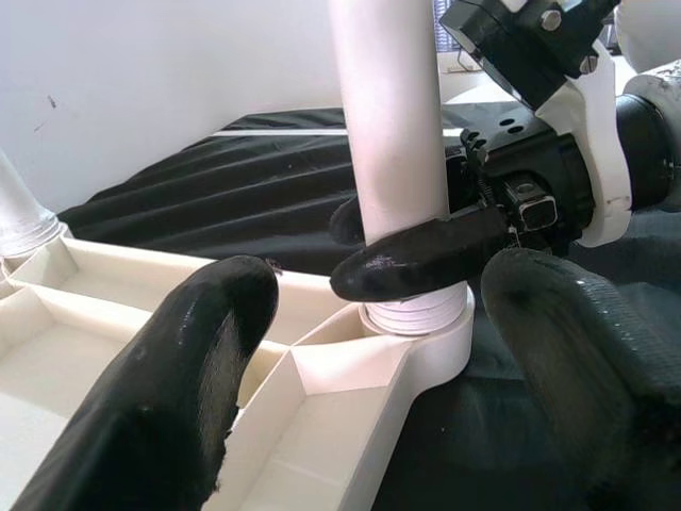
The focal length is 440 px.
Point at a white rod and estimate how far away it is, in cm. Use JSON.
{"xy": [384, 37], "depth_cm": 15.5}
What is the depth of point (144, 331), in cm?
6.8
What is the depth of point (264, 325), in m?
0.096
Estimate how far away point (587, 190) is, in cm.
15.7
